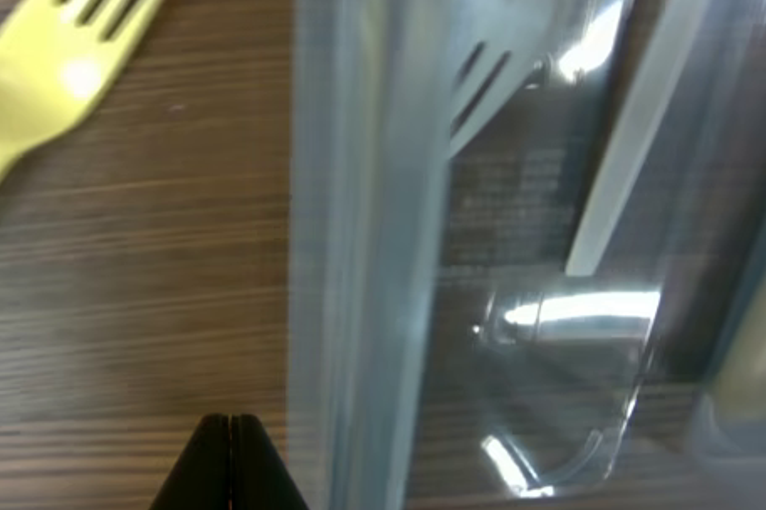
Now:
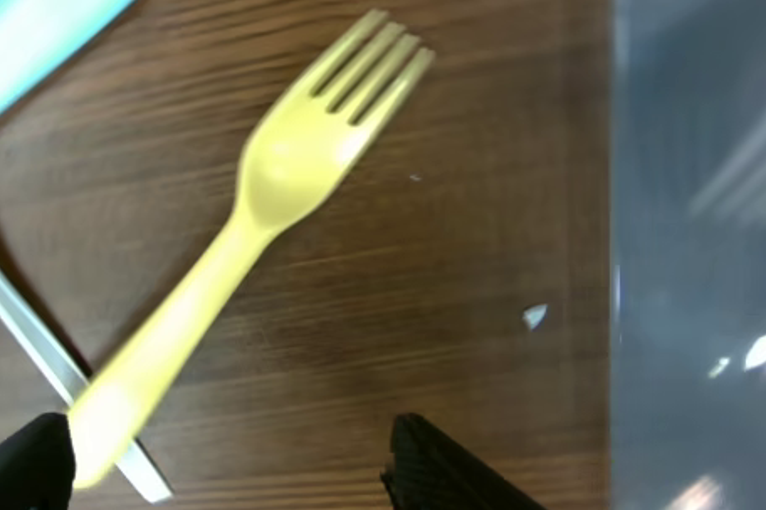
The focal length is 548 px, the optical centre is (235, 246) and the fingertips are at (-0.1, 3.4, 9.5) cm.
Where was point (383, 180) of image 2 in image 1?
[145, 107]
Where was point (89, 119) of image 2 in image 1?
out of view
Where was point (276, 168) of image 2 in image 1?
[18, 82]
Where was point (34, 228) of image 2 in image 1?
out of view
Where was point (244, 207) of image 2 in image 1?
out of view
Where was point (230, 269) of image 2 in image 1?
out of view
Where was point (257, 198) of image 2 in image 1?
out of view
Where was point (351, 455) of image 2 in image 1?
[127, 402]
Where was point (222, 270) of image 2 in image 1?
out of view
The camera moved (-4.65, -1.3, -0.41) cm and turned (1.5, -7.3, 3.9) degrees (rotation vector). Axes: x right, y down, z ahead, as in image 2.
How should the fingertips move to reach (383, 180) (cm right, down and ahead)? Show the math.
Match in image 1: (145, 107)
Lens distortion: small
Without the rotation = (145, 107) rotated by (-1.5, 7.3, -3.9) degrees = (207, 128)
Shift in x = 207 - 383 = -176 px
Pixels from centre = 207 - 235 = -28 px
Depth = (focal length * move right - pixels from centre * move ahead) / shift = (548 * (-4.65) - (-28) * (-0.41)) / (-176) = (-2548.2 - 11.48) / (-176) = -2559.68 / (-176) = 14.5 cm
Right of the camera = (x - centre x) * depth / focal length = (383 - 235) * 14.5 / 548 = 3.9 cm
Down from the camera = (y - centre y) * depth / focal length = (180 - 246) * 14.5 / 548 = -1.7 cm
From the fingertips = (right, down, depth) - fingertips = (3.9, -1.7, 14.5) - (-0.1, 3.4, 9.5) = (4.0, -5.1, 5.0) cm
Between the fingers? no
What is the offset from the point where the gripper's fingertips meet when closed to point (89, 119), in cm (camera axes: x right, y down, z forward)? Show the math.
Match in image 1: out of view, so can't triangulate
Depth ~ 14.2 cm
Right of the camera = (x - centre x) * depth / focal length = (89 - 235) * 14.2 / 548 = -3.8 cm
Down from the camera = (y - centre y) * depth / focal length = (119 - 246) * 14.2 / 548 = -3.3 cm
From the fingertips = (right, down, depth) - fingertips = (-3.8, -3.3, 14.2) - (-0.1, 3.4, 9.5) = (-3.7, -6.7, 4.7) cm
Between the fingers? no
